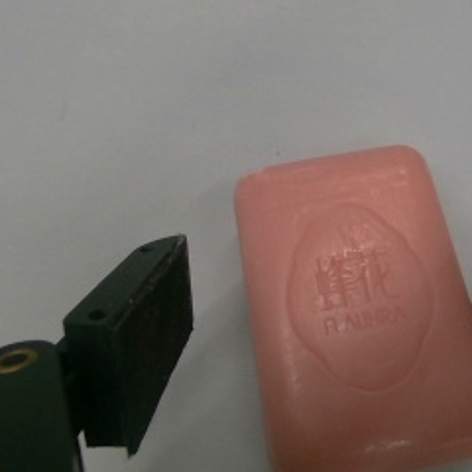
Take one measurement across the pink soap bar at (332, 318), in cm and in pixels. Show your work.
Real size ≈ 5.0 cm
Edges: (253, 331), (467, 297)
Size in pixels = √((467 − 253)² + (331 − 297)²) = 217 px
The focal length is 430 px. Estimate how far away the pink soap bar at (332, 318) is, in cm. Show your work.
Depth = focal length × real size / size in pixels = 430 × 5.0 / 217 = 9.9 cm
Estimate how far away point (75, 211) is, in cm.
13.9
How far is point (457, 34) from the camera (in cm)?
15.7
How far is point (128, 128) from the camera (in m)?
0.15
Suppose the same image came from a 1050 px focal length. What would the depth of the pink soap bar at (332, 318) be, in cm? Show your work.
Depth = focal length × real size / size in pixels = 1050 × 5.0 / 217 = 24.2 cm
